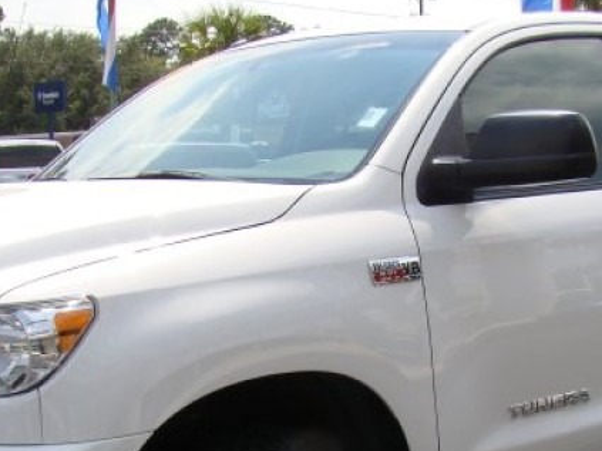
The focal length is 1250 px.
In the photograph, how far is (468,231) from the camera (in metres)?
3.53

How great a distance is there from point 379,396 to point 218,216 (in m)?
0.62

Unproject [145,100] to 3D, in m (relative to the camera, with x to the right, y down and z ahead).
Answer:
(-0.57, -0.46, 4.66)

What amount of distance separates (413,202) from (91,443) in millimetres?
1209

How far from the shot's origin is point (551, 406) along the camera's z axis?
3701 millimetres

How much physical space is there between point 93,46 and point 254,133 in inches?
2978

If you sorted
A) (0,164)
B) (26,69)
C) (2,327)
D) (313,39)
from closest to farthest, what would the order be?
(2,327)
(313,39)
(0,164)
(26,69)

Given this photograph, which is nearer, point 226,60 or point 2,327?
point 2,327

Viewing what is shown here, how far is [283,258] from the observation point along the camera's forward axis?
10.2ft

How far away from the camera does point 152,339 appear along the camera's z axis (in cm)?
279

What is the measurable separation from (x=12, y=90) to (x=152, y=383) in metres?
75.5

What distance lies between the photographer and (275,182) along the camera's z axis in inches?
137

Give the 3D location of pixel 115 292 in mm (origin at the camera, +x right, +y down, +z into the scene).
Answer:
(-412, 150, 2796)

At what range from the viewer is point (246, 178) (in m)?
3.60

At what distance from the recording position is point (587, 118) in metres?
4.15

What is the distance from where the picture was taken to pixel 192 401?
2857mm

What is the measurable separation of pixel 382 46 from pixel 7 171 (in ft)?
60.2

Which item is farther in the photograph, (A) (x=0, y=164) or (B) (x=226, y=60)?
(A) (x=0, y=164)

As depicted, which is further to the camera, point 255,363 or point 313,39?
point 313,39

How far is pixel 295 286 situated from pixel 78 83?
239 ft

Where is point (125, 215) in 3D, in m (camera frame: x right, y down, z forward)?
(-0.43, -0.02, 3.13)

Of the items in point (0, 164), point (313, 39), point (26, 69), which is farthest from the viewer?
point (26, 69)

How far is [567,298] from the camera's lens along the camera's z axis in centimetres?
373
